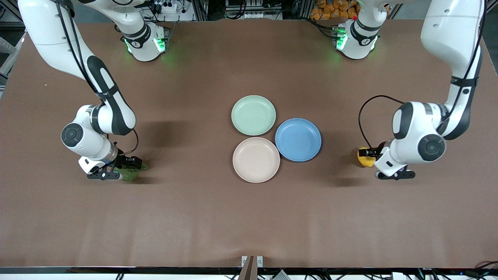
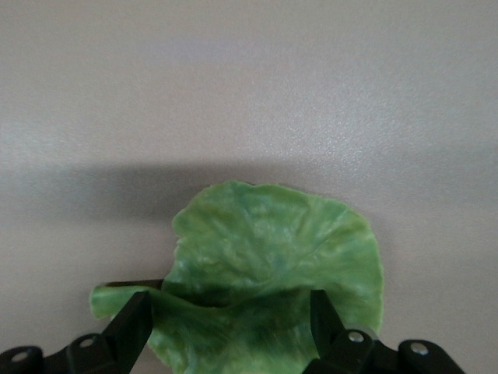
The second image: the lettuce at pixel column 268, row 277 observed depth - 14.1 centimetres
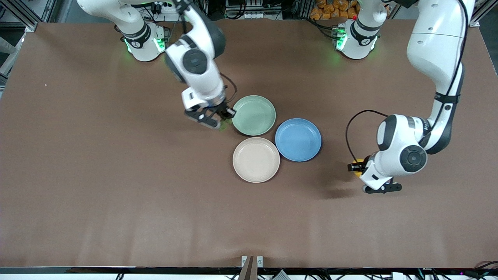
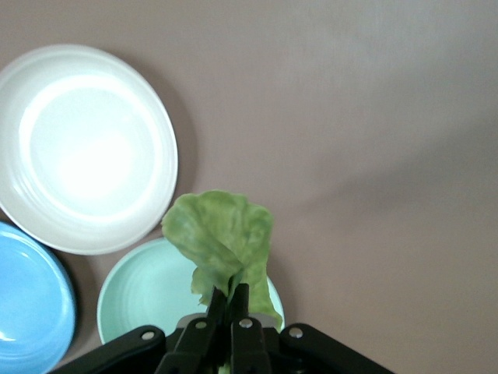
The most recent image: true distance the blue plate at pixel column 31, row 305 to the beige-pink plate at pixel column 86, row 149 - 19.5 centimetres
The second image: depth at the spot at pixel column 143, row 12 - 14.3 centimetres
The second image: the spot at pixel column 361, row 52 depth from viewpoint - 14.0 centimetres
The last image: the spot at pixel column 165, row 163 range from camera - 28.9 centimetres
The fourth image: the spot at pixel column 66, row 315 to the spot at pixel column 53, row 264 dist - 6.1 centimetres
